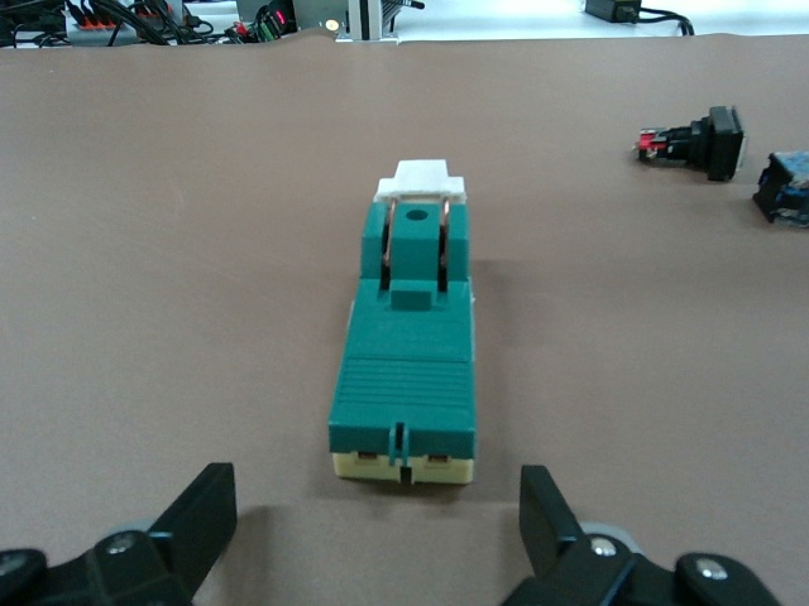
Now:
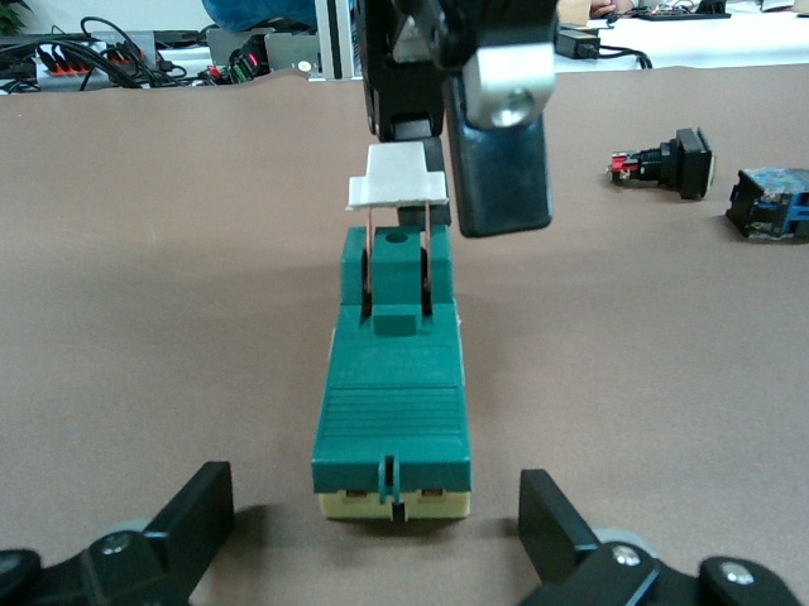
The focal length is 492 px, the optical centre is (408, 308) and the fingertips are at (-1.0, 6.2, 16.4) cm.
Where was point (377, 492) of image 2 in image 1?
[387, 455]
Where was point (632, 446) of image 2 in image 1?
[632, 426]
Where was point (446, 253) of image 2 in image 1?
[464, 232]
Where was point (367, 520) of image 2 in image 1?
[376, 481]
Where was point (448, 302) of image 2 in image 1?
[463, 280]
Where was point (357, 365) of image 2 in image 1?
[373, 336]
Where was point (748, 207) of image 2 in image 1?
[776, 193]
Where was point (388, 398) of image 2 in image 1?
[401, 369]
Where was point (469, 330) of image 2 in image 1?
[482, 307]
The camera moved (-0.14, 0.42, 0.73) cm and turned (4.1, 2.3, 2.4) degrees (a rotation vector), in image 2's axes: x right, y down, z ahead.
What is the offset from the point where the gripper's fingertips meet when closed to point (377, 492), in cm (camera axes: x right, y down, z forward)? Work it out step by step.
Same point in image 1: (387, 455)
Lens distortion: small
With the camera's turn undone = (387, 455) rotated by (-4.1, -2.3, -2.4) degrees = (374, 496)
Parallax in y = 496 - 492 = 4 px, too small to triangulate
Estimated depth ≈ 13.5 cm
Right of the camera = (x - centre x) * depth / focal length = (377 - 408) * 13.5 / 492 = -0.9 cm
Down from the camera = (y - centre y) * depth / focal length = (492 - 308) * 13.5 / 492 = 5.0 cm
From the fingertips = (right, down, depth) - fingertips = (-0.9, 5.0, 13.5) - (-1.0, 6.2, 16.4) = (0.1, -1.2, -2.9) cm
Between the fingers? maybe
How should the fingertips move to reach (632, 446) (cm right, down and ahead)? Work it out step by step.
Same point in image 1: (632, 426)
Lens distortion: small
With the camera's turn undone = (632, 426) rotated by (-4.1, -2.3, -2.4) degrees = (618, 452)
Parallax in x = 618 - 632 = -14 px
Pixels from centre = 618 - 408 = 210 px
Depth = (focal length * move right - pixels from centre * move ahead) / parallax = (492 * (-0.14) - 210 * 0.73) / (-14) = (-68.88 - 153.3) / (-14) = -222.18 / (-14) = 15.9 cm
Right of the camera = (x - centre x) * depth / focal length = (632 - 408) * 15.9 / 492 = 7.2 cm
Down from the camera = (y - centre y) * depth / focal length = (446 - 308) * 15.9 / 492 = 4.5 cm
From the fingertips = (right, down, depth) - fingertips = (7.2, 4.5, 15.9) - (-1.0, 6.2, 16.4) = (8.2, -1.7, -0.5) cm
Between the fingers? no
